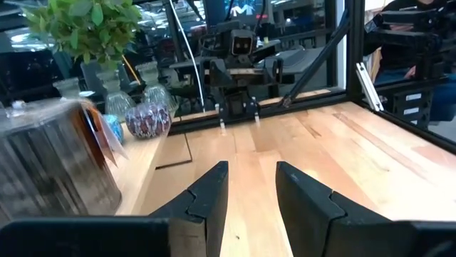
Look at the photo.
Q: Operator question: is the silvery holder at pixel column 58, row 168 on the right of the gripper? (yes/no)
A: No.
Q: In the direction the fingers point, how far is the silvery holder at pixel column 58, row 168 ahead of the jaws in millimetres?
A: 34 mm.
